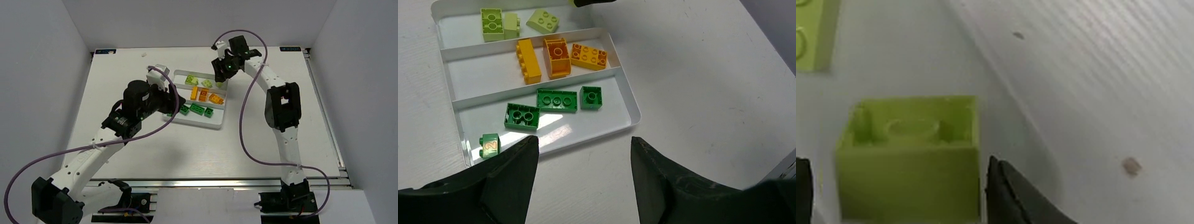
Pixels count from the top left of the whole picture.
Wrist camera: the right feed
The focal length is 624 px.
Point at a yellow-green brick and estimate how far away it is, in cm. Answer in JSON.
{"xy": [910, 164], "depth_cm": 14.8}
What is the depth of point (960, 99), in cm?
18.5
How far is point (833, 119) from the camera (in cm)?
20.3
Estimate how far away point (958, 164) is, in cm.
14.7
